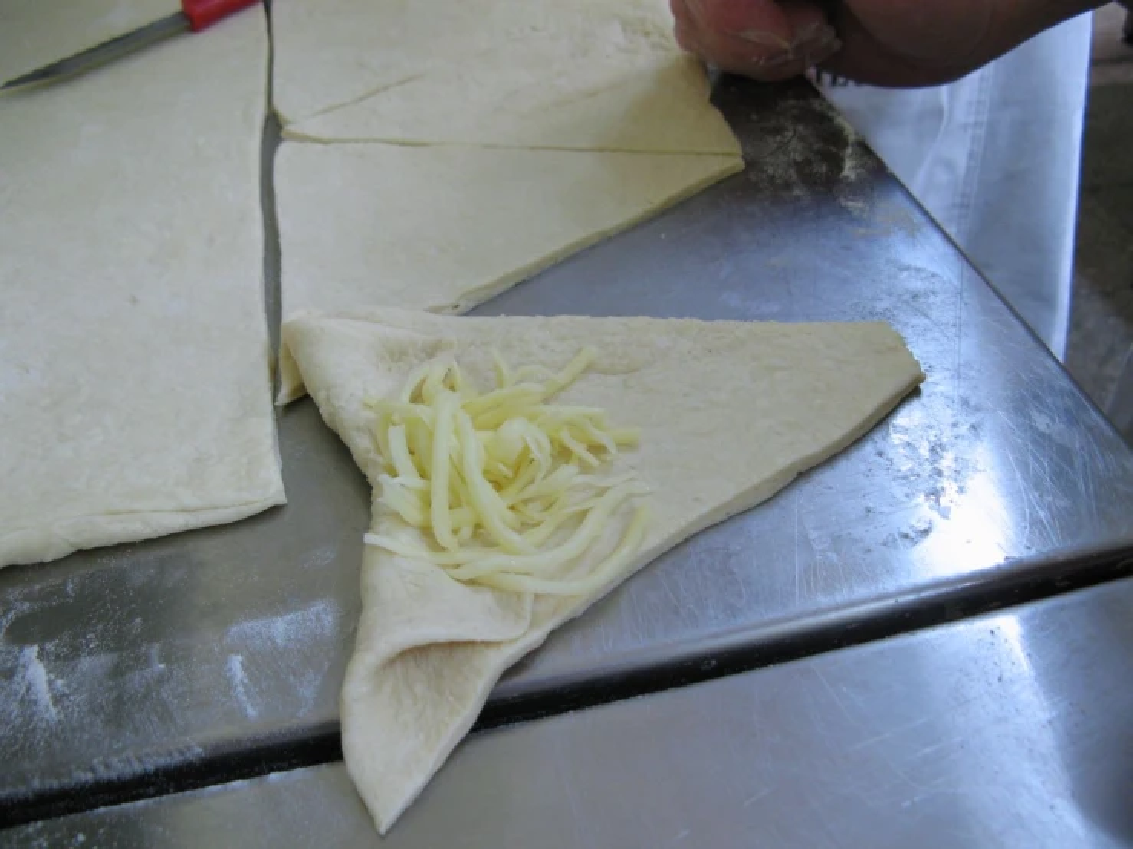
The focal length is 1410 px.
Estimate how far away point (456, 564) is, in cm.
34.7
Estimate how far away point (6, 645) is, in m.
0.352
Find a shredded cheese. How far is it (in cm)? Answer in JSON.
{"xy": [503, 478], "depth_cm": 36.2}
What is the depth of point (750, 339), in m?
0.406
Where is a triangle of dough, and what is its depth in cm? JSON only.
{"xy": [687, 466], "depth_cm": 37.5}
